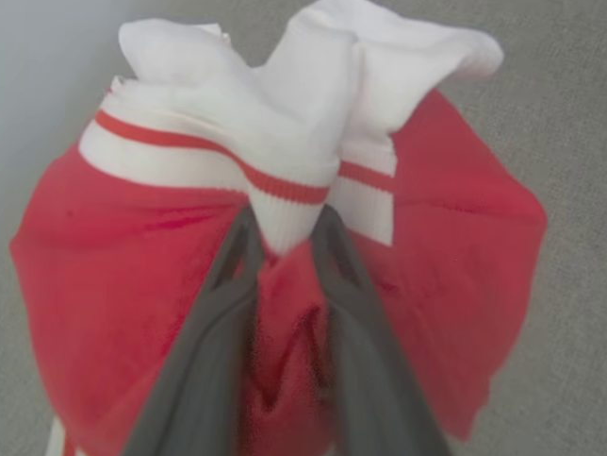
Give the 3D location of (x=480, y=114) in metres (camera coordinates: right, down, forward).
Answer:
(0.099, -0.064, 0.258)

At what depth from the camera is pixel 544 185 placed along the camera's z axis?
9.42 inches

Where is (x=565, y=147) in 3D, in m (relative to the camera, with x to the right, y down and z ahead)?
(0.141, -0.043, 0.245)

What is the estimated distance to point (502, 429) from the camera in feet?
0.69

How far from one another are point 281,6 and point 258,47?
1.90 inches

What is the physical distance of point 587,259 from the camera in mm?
227

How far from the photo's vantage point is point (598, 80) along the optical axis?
25.7 centimetres

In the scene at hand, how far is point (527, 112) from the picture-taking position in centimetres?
25.5

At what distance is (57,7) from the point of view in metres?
0.40

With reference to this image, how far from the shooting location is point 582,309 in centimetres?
22.0

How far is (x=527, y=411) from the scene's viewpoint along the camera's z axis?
8.26 inches

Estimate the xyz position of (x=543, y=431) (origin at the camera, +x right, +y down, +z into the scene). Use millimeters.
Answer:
(104, 89, 207)

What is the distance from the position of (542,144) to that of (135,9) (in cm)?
41.9

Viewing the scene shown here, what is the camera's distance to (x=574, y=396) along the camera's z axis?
0.686 ft
